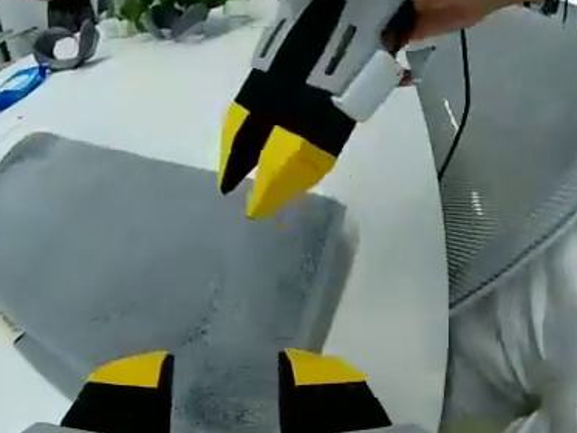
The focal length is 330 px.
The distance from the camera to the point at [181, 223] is 23.4 cm.
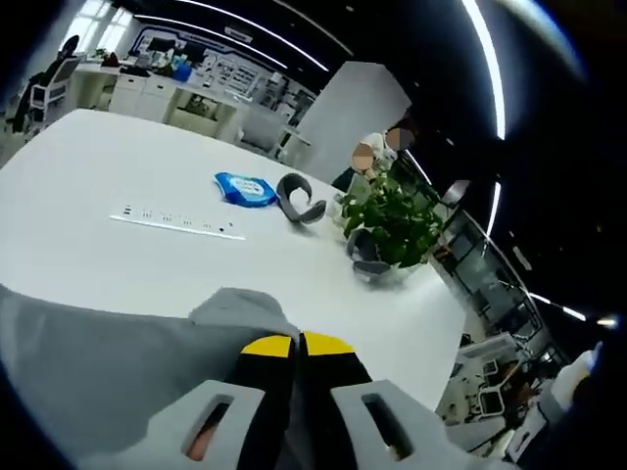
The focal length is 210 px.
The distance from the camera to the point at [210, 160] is 61.0 cm.
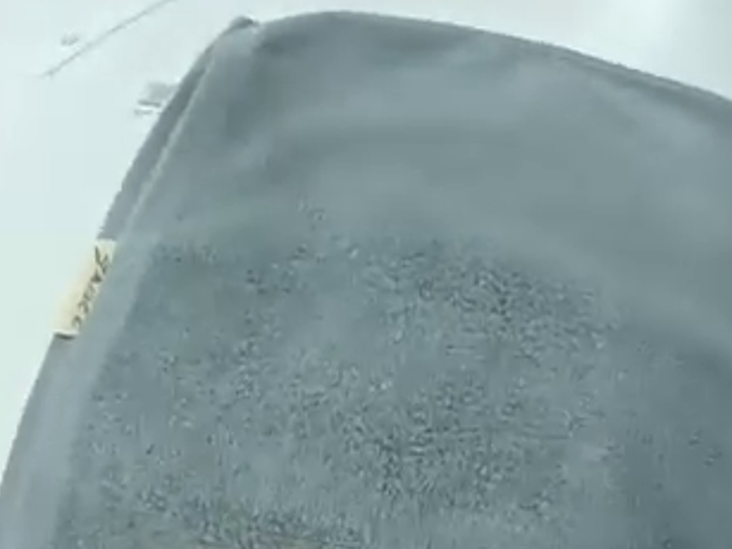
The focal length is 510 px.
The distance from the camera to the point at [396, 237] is 16.0 cm.
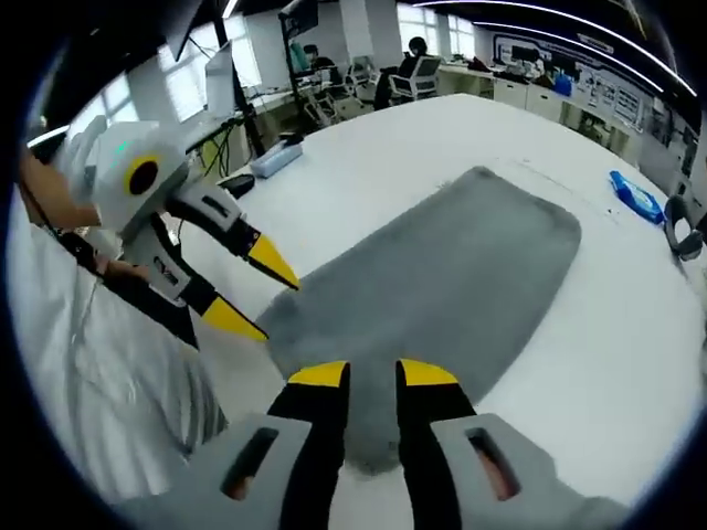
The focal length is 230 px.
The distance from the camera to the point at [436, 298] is 20.3 cm.
